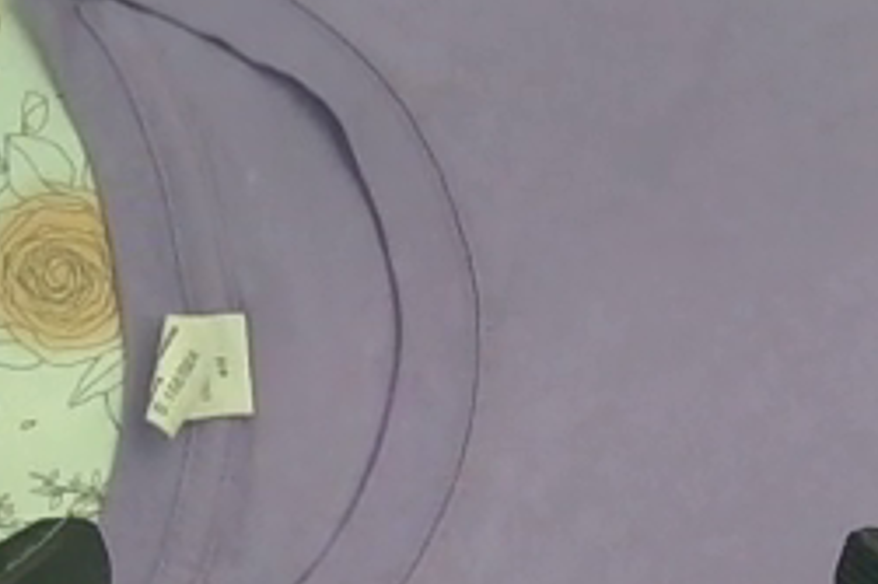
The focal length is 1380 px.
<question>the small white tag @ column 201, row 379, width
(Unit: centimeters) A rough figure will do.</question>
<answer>about 2cm</answer>
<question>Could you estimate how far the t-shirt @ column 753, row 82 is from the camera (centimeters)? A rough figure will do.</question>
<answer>about 39cm</answer>
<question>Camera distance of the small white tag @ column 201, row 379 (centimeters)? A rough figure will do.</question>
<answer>about 31cm</answer>
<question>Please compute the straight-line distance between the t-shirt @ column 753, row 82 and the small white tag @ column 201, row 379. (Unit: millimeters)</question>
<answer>about 183mm</answer>
